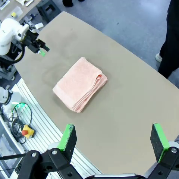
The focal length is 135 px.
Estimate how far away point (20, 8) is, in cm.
131.3
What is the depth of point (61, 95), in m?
0.680
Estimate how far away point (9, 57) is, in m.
1.689
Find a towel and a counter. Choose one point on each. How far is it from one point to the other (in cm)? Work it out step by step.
Towel: at (80, 84), depth ≈ 68.9 cm
Counter: at (137, 100), depth ≈ 68.7 cm
Offset across the image ≈ 30.9 cm
Depth offset = 68.9 - 68.7 = 0.2 cm
Distance = √(offset across the image² + depth offset²) = √(30.9² + 0.2²) = 30.9 cm
